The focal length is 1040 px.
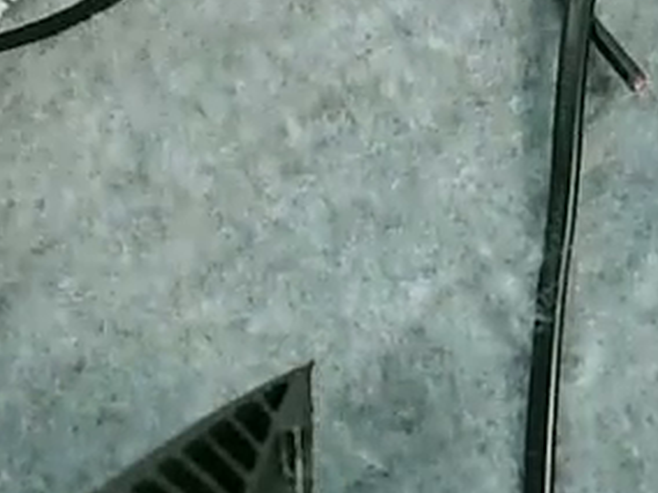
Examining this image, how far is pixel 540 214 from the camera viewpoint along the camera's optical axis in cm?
18.5

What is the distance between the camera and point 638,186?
0.595 ft

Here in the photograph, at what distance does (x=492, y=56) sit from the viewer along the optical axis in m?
0.195

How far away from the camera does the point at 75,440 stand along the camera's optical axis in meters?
0.198

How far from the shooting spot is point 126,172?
0.211 m

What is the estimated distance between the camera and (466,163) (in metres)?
0.191

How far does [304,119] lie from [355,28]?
21mm

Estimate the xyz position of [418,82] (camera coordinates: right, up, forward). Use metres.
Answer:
(0.017, 0.031, 0.198)

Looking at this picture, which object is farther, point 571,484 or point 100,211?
point 100,211

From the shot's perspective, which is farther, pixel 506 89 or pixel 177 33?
pixel 177 33

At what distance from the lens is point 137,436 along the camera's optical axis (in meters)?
0.195

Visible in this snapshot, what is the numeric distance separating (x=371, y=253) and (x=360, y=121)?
0.026 metres

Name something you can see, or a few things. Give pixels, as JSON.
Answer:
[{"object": "cords", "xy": [564, 248]}]

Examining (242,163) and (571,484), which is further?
(242,163)

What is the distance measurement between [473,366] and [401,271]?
0.022 metres

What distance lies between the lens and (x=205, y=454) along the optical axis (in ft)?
0.372

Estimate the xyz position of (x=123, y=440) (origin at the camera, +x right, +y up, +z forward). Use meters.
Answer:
(-0.038, -0.036, 0.195)
